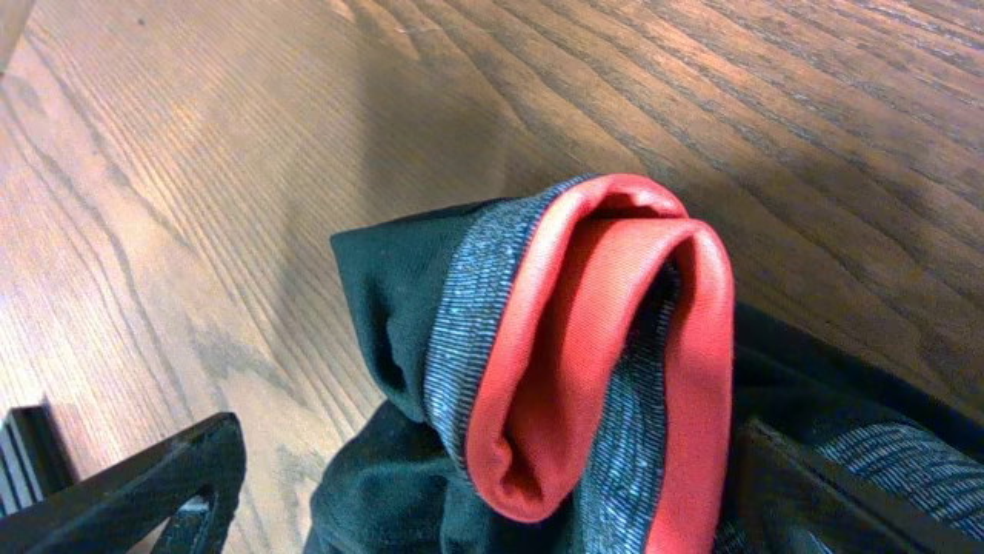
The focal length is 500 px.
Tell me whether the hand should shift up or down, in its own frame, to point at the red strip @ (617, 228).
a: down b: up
b: up
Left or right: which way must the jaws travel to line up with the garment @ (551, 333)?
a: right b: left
a: right
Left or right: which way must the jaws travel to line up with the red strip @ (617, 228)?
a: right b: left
a: right
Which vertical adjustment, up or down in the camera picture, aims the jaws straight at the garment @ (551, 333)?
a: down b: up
b: up
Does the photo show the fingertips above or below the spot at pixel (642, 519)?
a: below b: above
b: above
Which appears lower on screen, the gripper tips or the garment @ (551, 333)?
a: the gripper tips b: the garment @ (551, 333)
a: the gripper tips
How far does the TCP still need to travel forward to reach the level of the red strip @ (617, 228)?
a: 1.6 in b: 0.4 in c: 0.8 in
b: 0.4 in
